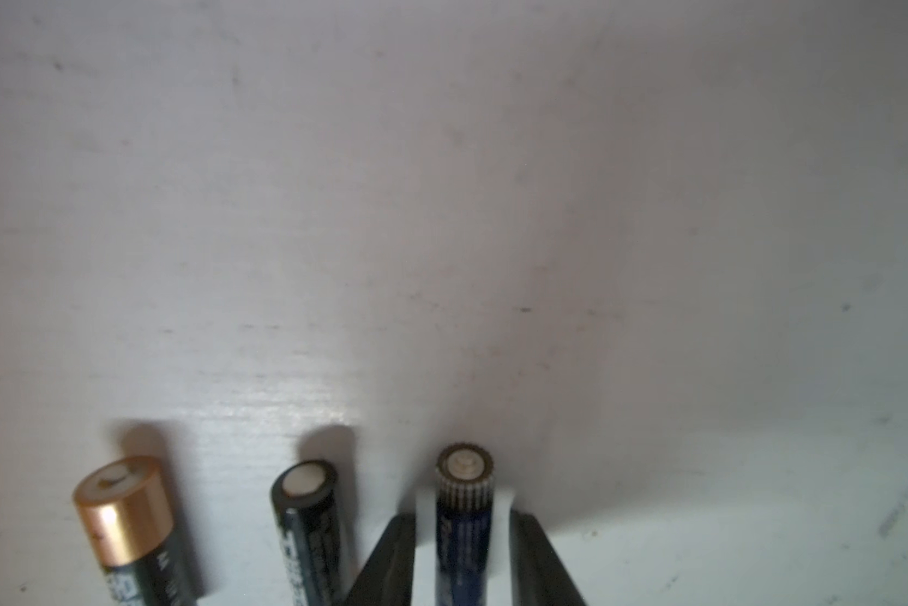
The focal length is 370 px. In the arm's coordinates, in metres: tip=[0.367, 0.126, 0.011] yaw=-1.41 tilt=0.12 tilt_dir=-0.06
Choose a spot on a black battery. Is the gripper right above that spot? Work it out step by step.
Black battery: pixel (311, 538)
Spot straight below the gripper: (458, 534)
Gap right in the picture ≈ -0.032 m
Gap up in the picture ≈ 0.014 m
Picture right, in the arm's axes = (cos(yaw), sin(yaw)) = (cos(-1.41), sin(-1.41)) = (0.160, -0.987)
Picture up, in the arm's axes = (-sin(yaw), cos(yaw)) = (0.987, 0.160)
Move = gap right · picture right + gap up · picture up = -0.032 · (0.160, -0.987) + 0.014 · (0.987, 0.160) = (0.009, 0.034) m
New position = tip + move = (0.367, 0.126) + (0.009, 0.034) = (0.376, 0.160) m
Distance to move = √(0.009² + 0.034²) = 0.035 m
Lined up (within 0.02 m)? 0.035 ≥ 0.02, so no
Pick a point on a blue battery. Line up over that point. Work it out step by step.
Blue battery: pixel (460, 566)
Spot straight below the gripper: (458, 534)
Gap right in the picture ≈ 0.000 m
Gap up in the picture ≈ 0.006 m (measured parallel to the ground, though from here the point appears below the landing spot)
Picture right, in the arm's axes = (cos(yaw), sin(yaw)) = (cos(-1.41), sin(-1.41)) = (0.160, -0.987)
Picture up, in the arm's axes = (-sin(yaw), cos(yaw)) = (0.987, 0.160)
Move = gap right · picture right + gap up · picture up = 0.000 · (0.160, -0.987) + 0.006 · (0.987, 0.160) = (0.006, 0.001) m
New position = tip + move = (0.367, 0.126) + (0.006, 0.001) = (0.373, 0.127) m
Distance to move = √(0.006² + 0.001²) = 0.006 m
Already lined up (within 0.02 m)? 0.006 < 0.02, so yes
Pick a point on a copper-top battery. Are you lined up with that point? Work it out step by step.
Copper-top battery: pixel (133, 544)
Spot straight below the gripper: (458, 534)
Gap right in the picture ≈ -0.070 m
Gap up in the picture ≈ 0.012 m (measured parallel to the ground, though from here the point appears below the landing spot)
Picture right, in the arm's axes = (cos(yaw), sin(yaw)) = (cos(-1.41), sin(-1.41)) = (0.160, -0.987)
Picture up, in the arm's axes = (-sin(yaw), cos(yaw)) = (0.987, 0.160)
Move = gap right · picture right + gap up · picture up = -0.070 · (0.160, -0.987) + 0.012 · (0.987, 0.160) = (0.001, 0.071) m
New position = tip + move = (0.367, 0.126) + (0.001, 0.071) = (0.368, 0.197) m
Distance to move = √(0.001² + 0.071²) = 0.071 m
Lined up (within 0.02 m)? 0.071 ≥ 0.02, so no
